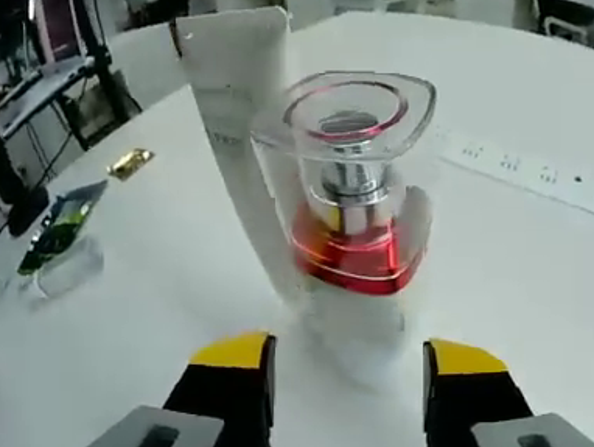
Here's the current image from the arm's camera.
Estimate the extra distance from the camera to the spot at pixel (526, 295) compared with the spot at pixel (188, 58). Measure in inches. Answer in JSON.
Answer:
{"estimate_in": 3.3}
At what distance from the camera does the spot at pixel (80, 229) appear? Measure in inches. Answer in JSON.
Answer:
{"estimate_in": 13.6}
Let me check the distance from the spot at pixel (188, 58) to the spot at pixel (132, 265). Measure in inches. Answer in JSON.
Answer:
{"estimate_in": 9.6}
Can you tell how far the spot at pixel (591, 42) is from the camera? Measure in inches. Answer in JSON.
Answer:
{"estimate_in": 36.7}
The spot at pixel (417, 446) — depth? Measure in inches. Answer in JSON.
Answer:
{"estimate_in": 5.6}
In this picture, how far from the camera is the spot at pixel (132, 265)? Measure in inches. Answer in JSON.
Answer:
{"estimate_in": 11.3}
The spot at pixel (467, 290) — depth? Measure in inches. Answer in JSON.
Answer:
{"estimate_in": 7.9}
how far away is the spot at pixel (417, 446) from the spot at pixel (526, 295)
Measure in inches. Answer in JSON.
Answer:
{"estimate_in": 4.9}
